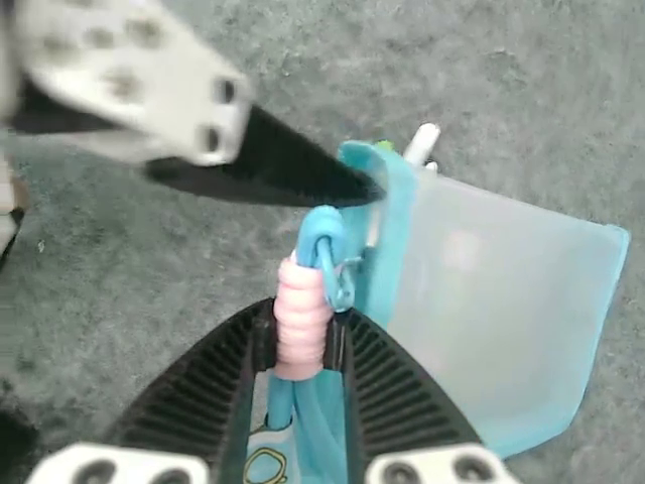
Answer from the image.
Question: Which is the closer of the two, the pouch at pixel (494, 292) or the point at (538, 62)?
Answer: It looks like the pouch at pixel (494, 292) is nearer.

